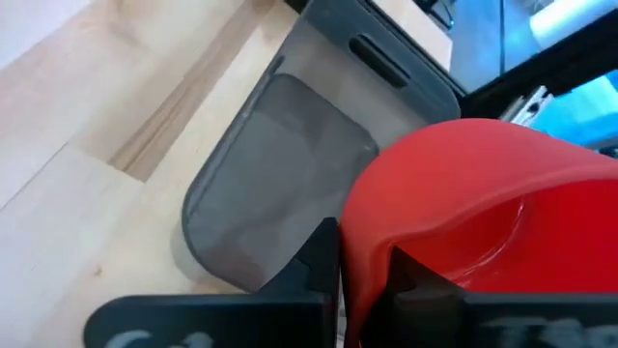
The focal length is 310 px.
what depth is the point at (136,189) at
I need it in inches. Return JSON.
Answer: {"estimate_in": 6.9}
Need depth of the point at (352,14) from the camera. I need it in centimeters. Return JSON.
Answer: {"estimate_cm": 31.2}
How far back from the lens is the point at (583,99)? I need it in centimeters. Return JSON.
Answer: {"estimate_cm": 282.1}
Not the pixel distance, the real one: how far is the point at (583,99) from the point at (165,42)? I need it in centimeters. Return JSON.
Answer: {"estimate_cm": 371.9}
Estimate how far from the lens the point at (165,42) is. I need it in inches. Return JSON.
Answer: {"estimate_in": 8.4}
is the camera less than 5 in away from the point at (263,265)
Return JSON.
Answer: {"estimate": false}
